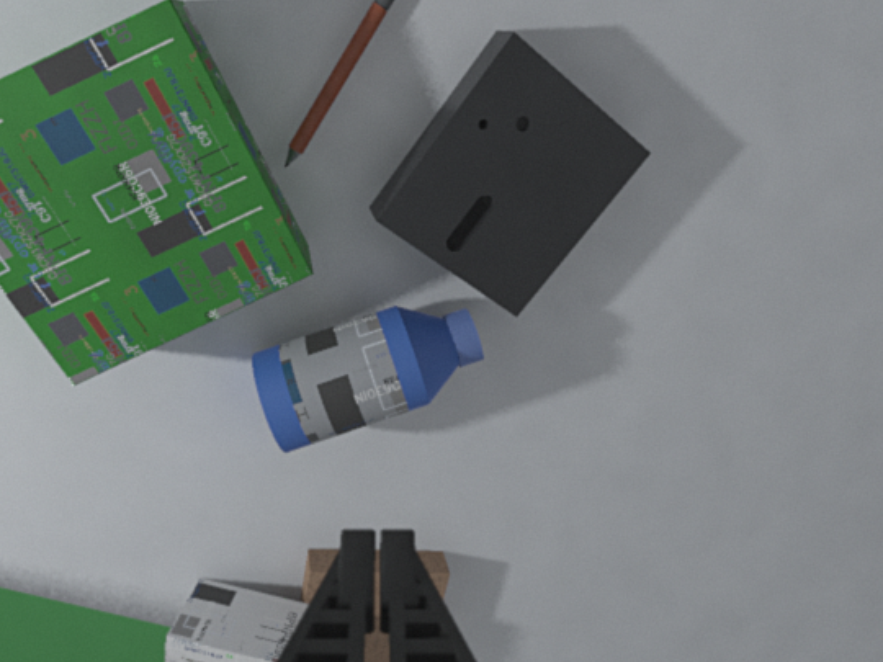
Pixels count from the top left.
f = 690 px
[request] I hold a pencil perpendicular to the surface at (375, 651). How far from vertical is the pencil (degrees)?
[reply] 0°
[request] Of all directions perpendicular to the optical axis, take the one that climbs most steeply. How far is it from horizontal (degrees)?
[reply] 28°
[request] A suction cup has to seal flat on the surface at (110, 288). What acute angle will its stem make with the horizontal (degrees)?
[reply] 90°
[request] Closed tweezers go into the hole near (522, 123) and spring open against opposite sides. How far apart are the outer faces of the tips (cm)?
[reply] 0.7 cm
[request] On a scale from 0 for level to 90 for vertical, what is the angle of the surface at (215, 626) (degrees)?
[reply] 90°
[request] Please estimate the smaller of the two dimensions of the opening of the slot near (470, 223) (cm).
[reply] 1.0 cm
